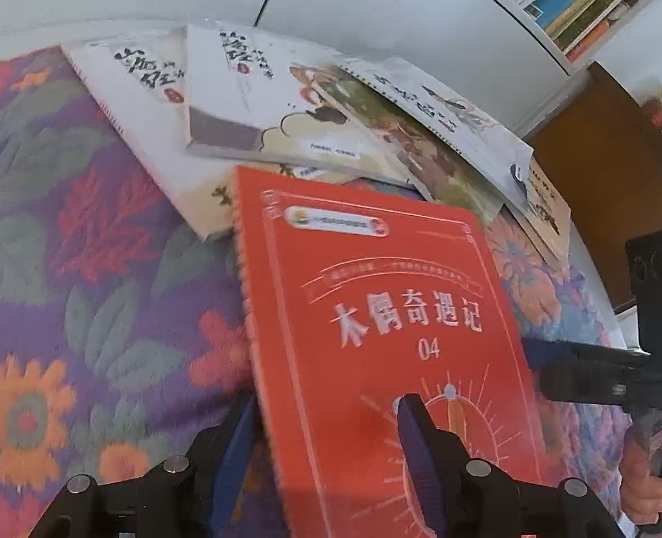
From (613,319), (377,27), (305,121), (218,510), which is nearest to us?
(218,510)

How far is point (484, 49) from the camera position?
38.4 cm

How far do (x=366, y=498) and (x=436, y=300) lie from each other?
101 mm

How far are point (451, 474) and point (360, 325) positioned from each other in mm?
75

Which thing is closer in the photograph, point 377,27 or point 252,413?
point 252,413

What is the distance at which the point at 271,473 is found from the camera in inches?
4.03

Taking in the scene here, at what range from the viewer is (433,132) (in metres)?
0.29

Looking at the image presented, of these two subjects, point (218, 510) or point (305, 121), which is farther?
point (305, 121)

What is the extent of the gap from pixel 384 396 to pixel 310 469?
0.04m

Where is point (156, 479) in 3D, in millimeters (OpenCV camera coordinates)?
(-41, 48, 62)

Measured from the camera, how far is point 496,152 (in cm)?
31.7

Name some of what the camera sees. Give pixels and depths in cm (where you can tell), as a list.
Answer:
- white cabinet (387, 14)
- floral tablecloth (53, 287): 9.7 cm

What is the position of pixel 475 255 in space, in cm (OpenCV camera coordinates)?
(9.2, -1.1, 20.6)

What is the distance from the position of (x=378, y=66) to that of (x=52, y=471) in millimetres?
403

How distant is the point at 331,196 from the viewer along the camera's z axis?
0.549ft

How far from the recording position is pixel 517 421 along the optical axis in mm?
160

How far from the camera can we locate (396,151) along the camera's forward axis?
22.6cm

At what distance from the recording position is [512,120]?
1.740 feet
